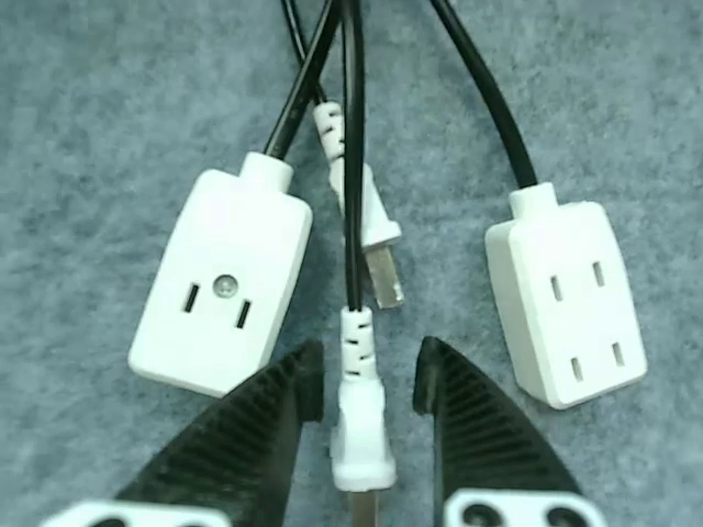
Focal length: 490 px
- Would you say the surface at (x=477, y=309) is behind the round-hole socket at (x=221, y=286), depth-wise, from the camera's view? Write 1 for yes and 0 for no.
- 1
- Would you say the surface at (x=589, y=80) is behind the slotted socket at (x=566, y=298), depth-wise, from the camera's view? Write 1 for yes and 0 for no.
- 1
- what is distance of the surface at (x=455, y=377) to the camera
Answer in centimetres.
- 11.3 centimetres.
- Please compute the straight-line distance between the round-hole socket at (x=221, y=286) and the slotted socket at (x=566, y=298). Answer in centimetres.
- That's roughly 8.8 centimetres.
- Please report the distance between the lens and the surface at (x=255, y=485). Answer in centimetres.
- 8.2 centimetres.
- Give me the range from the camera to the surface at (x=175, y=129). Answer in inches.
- About 5.3 inches.
